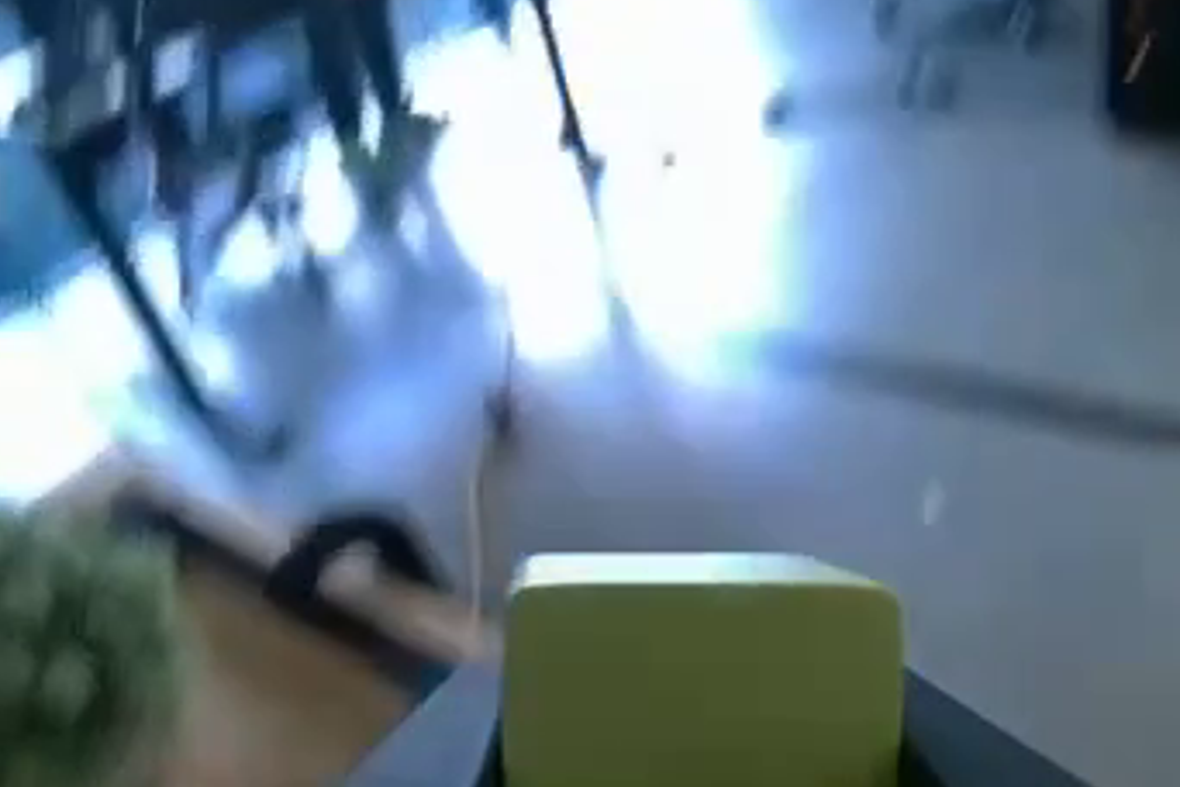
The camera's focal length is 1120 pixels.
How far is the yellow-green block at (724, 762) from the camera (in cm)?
8.5
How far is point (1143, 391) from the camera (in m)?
1.902
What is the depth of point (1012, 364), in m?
2.055
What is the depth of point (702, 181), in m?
3.025
